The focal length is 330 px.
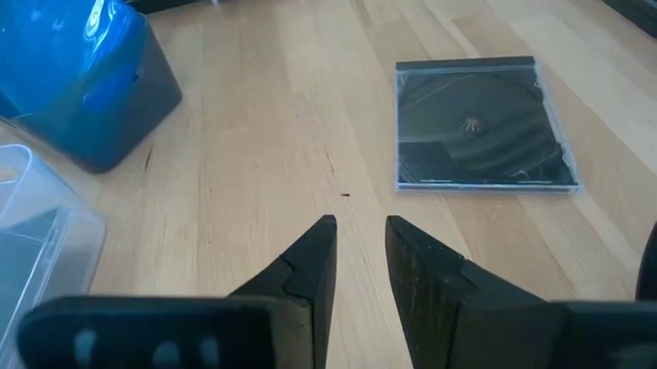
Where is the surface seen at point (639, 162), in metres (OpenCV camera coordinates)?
(0.219, -0.016, 0.231)

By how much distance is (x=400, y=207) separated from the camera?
24.0cm

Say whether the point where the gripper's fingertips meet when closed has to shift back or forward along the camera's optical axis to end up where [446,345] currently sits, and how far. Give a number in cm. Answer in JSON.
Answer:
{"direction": "back", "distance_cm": 4.3}

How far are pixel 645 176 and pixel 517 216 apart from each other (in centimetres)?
9.2

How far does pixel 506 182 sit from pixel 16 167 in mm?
338

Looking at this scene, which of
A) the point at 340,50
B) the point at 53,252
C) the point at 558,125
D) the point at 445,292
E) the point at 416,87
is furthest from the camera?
the point at 340,50

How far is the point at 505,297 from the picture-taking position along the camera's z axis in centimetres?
6.1

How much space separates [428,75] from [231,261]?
23.4cm

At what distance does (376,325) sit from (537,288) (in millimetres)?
98

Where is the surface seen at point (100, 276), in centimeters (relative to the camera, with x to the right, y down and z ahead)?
(-16.8, 6.8, 24.5)

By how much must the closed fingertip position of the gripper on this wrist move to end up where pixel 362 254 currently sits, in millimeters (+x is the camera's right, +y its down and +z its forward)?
(14, 28, 115)

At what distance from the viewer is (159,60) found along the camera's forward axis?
30.9 cm

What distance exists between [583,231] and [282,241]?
0.648 ft

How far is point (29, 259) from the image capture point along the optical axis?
20.0 centimetres

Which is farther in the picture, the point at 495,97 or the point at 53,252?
the point at 495,97

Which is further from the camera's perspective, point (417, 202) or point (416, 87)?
point (416, 87)

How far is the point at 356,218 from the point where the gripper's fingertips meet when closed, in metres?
0.131

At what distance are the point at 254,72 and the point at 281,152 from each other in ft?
0.396

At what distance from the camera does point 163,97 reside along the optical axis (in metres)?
0.321

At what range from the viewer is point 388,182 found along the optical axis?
0.253 meters

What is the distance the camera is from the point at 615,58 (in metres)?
0.289

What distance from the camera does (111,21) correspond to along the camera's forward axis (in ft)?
0.895

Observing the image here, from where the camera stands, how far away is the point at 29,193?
205 millimetres

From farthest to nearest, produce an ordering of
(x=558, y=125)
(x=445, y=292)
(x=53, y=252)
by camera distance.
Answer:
(x=558, y=125) → (x=53, y=252) → (x=445, y=292)

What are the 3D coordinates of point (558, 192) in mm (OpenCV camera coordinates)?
(160, 5, 228)

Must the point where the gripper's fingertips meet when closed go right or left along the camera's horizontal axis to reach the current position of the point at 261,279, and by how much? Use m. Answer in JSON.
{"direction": "left", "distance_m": 0.024}
